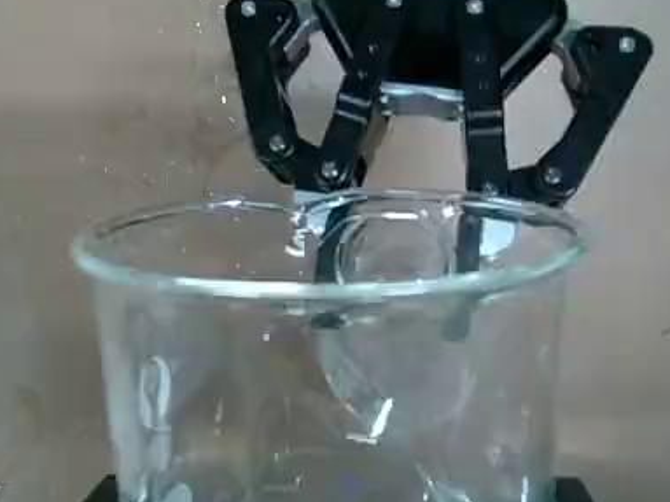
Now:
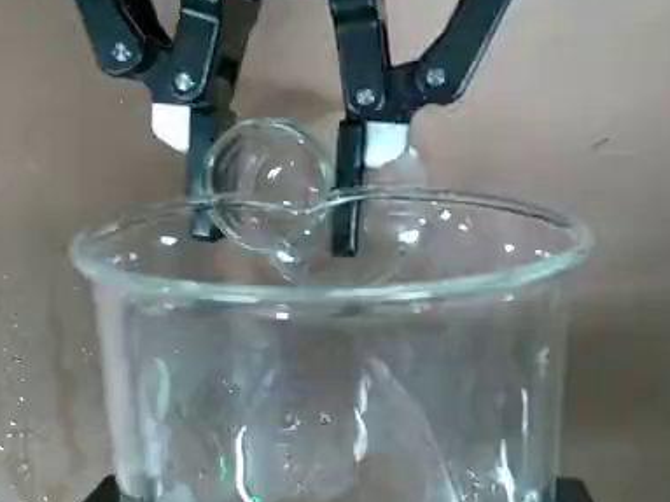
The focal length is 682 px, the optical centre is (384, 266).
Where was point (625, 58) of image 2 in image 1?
out of view
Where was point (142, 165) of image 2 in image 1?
hidden
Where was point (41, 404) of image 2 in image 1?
out of view
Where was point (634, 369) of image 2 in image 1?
out of view
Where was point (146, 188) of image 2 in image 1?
hidden
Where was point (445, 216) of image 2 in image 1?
hidden
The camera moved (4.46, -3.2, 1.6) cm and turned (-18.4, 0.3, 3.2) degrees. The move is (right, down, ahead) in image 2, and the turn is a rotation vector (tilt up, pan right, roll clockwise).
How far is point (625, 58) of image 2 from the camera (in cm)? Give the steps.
In image 1: out of view, so can't triangulate
Depth ≈ 37.2 cm
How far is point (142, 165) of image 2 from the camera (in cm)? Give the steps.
In image 1: hidden, so can't triangulate
Depth ≈ 34.6 cm
